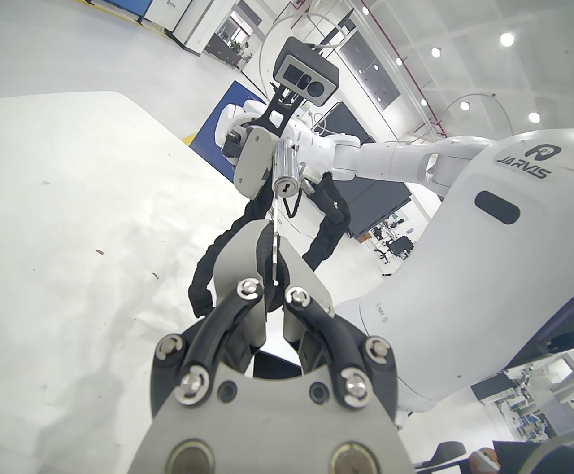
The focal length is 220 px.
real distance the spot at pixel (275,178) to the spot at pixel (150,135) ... 61.0 centimeters
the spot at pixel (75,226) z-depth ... 28.9 centimeters
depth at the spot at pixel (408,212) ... 527.2 centimeters
